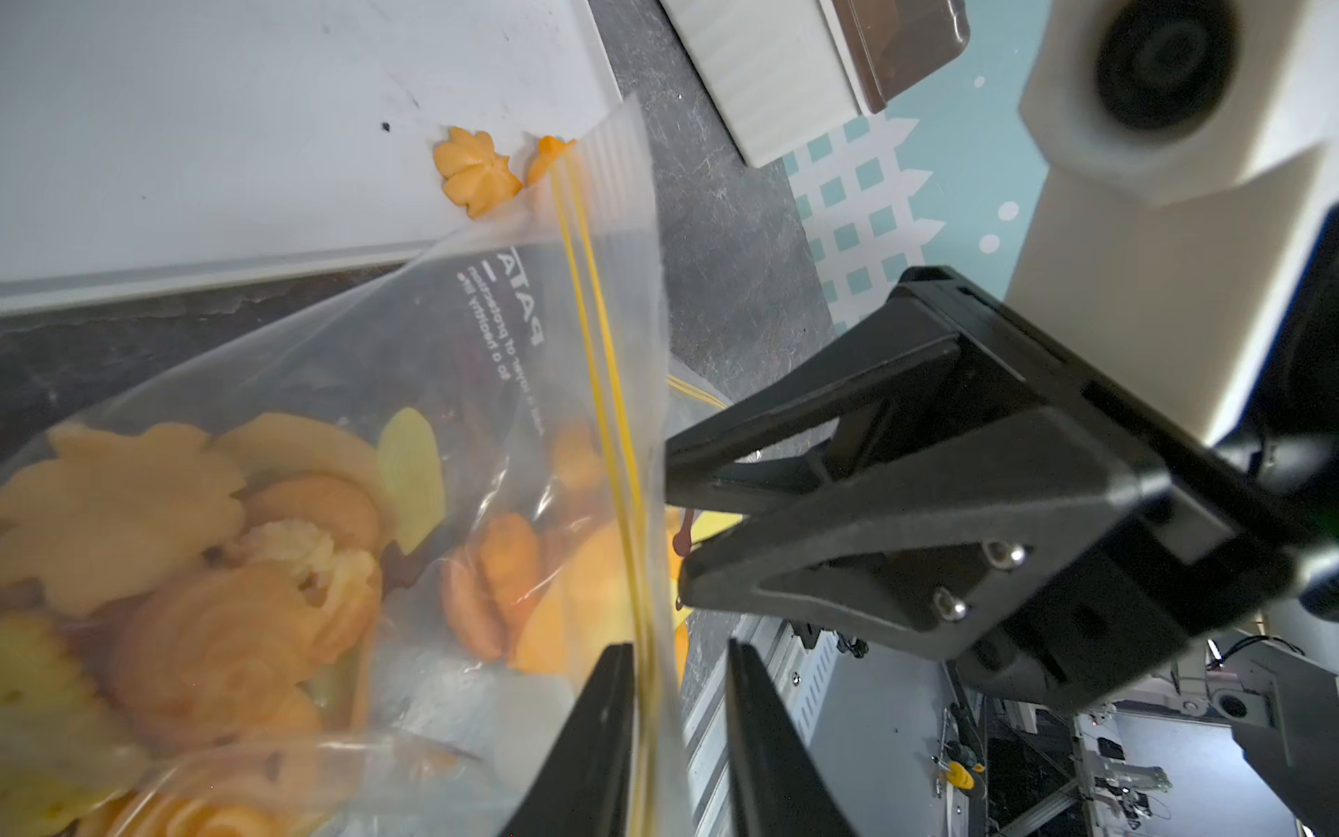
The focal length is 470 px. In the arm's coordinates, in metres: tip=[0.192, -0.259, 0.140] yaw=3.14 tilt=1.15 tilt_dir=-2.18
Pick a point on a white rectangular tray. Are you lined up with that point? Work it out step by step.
White rectangular tray: at (217, 146)
Where the gripper would land, going straight down: (675, 670)
Offset right in the picture ≈ -0.088 m
Offset up in the picture ≈ 0.142 m
Picture right, in the arm's axes = (cos(yaw), sin(yaw)) = (cos(3.14), sin(3.14)) = (-1.000, 0.002)
Picture up, in the arm's axes = (-sin(yaw), cos(yaw)) = (-0.002, -1.000)
Move = offset right · picture right + offset up · picture up = -0.088 · (-1.000, 0.002) + 0.142 · (-0.002, -1.000) = (0.088, -0.142) m
Goal = tip + move = (0.192, -0.259) + (0.088, -0.142) = (0.280, -0.401) m
Length of the move = √(0.088² + (-0.142)²) = 0.167 m
Lined up (within 0.02 m)? 0.167 ≥ 0.02, so no
